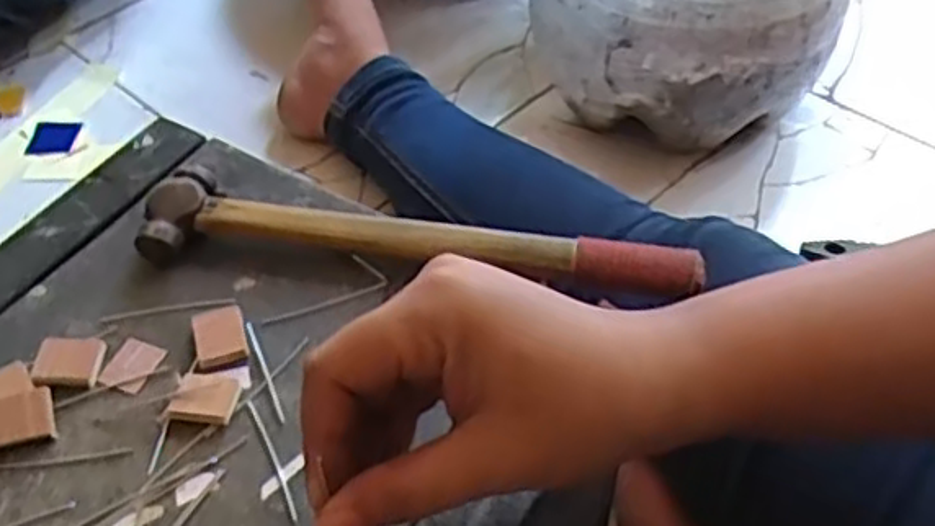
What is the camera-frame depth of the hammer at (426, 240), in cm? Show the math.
Edges: (143, 215), (698, 250)
Physical span across the view: about 24.2 cm
Span in the image = sqrt((698 - 143)^2 + (250 - 215)^2) = 556 px
Focal length: about 940 px
Distance = focal length * physical span / span in the image = 940 * 24.2 / 556 = 40.9 cm
